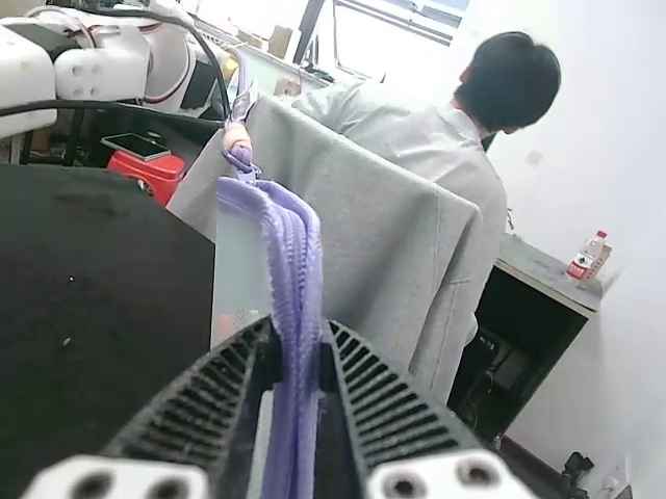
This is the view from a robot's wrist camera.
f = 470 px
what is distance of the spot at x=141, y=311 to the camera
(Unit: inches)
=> About 20.3 inches from the camera.
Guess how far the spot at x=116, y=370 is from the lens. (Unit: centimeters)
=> It's roughly 43.0 centimeters from the lens.
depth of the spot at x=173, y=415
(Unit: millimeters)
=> Approximately 90 millimeters.
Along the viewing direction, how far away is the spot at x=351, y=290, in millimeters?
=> Looks like 778 millimeters.
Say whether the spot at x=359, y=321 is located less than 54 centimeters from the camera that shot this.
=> no
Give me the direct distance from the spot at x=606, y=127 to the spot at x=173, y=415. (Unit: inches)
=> Estimated: 85.9 inches.
